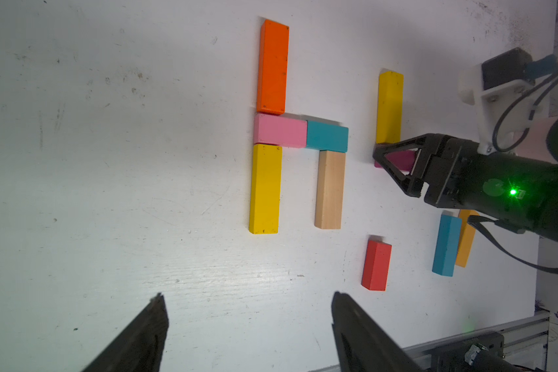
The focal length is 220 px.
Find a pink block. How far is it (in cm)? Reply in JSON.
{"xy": [277, 130], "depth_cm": 23.5}
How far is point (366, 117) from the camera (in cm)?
29.5
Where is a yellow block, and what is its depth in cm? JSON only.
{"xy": [267, 153], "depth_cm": 23.2}
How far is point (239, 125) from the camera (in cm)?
23.5
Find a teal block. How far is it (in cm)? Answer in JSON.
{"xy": [328, 137], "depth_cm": 25.8}
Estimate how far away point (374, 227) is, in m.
0.308
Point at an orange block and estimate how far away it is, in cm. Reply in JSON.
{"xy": [275, 32], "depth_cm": 23.3}
